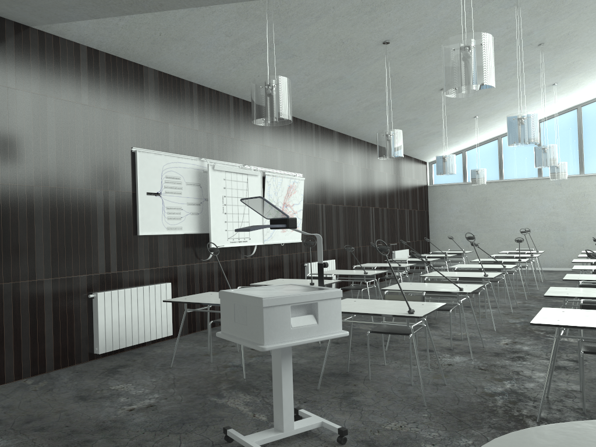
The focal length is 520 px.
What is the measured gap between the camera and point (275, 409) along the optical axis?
3.15 m

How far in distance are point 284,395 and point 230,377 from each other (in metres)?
1.61

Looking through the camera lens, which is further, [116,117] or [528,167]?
[528,167]

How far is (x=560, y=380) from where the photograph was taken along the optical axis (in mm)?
4227

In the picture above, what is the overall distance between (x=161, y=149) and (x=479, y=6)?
15.2 feet

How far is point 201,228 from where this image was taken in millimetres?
6707

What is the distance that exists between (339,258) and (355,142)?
2.64 meters

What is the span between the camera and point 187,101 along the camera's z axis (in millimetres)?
6661

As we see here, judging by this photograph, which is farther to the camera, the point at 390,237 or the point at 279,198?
the point at 390,237

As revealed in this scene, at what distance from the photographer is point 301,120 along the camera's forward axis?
30.2ft

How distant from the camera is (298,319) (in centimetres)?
292

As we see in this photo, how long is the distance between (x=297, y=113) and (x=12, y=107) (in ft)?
16.5

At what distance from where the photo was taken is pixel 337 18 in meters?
6.27

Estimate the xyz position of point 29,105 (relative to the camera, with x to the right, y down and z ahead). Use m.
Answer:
(-2.50, -1.10, 4.80)

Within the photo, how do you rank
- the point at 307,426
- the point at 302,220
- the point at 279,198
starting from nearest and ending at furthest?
the point at 307,426
the point at 279,198
the point at 302,220

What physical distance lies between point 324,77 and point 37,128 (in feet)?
14.1

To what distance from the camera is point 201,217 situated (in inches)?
265

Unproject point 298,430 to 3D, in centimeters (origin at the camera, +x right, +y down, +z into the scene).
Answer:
(1, 126, 315)

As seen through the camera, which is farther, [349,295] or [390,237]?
[390,237]

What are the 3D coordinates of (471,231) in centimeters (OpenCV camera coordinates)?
(507, 23, 1506)

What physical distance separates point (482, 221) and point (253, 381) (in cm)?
1201

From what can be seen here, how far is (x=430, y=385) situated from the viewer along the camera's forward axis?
4.19 m

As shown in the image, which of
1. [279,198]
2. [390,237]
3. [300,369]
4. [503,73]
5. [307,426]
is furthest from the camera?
[390,237]
